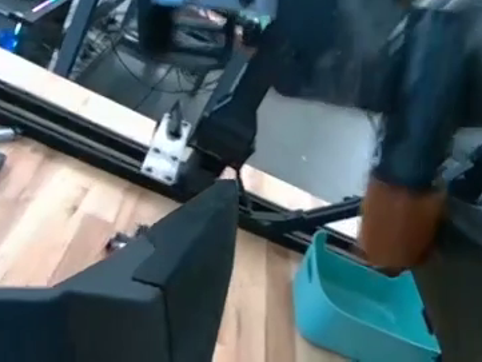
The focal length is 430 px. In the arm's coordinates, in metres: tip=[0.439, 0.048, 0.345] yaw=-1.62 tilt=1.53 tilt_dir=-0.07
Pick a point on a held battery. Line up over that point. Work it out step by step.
Held battery: pixel (401, 221)
Going straight down, the gripper lands: below the picture
Offset right in the picture ≈ 0.005 m
Offset up in the picture ≈ -0.025 m, ignoring height (the point only appears above the landing spot because of the viewpoint)
Picture right, in the arm's axes = (cos(yaw), sin(yaw)) = (cos(-1.62), sin(-1.62)) = (-0.049, -0.999)
Picture up, in the arm's axes = (-sin(yaw), cos(yaw)) = (0.999, -0.049)
Move = offset right × picture right + offset up × picture up = 0.005 × (-0.049, -0.999) + (-0.025) × (0.999, -0.049) = (-0.025, -0.004) m
Target = tip + move = (0.439, 0.048) + (-0.025, -0.004) = (0.414, 0.044) m
Length of the move = √((-0.025)² + (-0.004)²) = 0.025 m
Lined up before the move (within 0.02 m)? 0.025 ≥ 0.02, so no
